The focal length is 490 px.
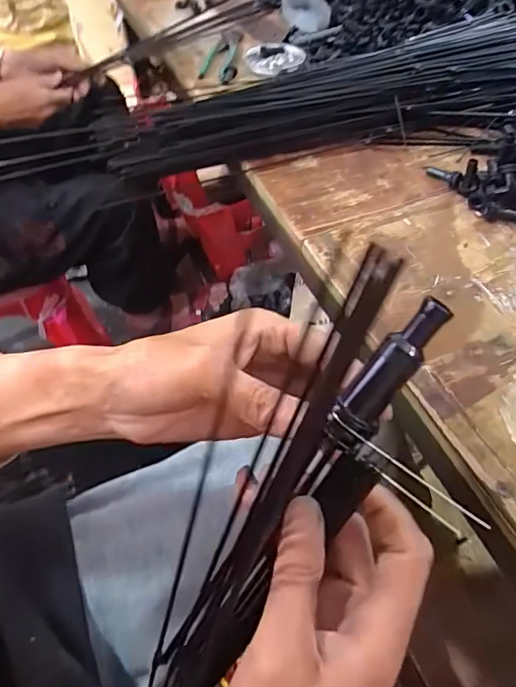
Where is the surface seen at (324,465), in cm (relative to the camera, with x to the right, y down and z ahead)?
(3.0, 5.1, 22.7)

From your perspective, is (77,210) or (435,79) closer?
(435,79)

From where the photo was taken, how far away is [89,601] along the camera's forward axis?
0.39m

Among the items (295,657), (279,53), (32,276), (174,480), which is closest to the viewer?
(295,657)

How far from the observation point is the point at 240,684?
0.22 meters

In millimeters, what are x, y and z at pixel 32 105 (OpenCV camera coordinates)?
(-332, -354, 686)

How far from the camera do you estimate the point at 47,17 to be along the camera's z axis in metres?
1.79

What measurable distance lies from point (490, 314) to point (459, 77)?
330mm

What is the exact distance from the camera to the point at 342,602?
0.796ft

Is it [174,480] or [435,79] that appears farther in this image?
[435,79]

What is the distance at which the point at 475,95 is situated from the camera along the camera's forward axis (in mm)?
539

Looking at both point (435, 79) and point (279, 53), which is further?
point (279, 53)

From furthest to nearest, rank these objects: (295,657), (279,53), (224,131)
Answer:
(279,53), (224,131), (295,657)

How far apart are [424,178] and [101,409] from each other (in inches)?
16.21

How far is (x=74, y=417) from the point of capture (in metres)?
0.28

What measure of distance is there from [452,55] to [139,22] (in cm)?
60.3

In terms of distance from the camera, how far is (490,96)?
540 mm

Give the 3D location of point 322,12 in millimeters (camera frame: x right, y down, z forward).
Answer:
(107, -545, 722)

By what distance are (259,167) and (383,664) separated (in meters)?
0.45

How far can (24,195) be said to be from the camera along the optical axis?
0.73 m

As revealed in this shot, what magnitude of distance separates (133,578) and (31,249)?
53.4cm

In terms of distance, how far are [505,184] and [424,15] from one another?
1.398 feet

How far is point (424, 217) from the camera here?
46.8 centimetres
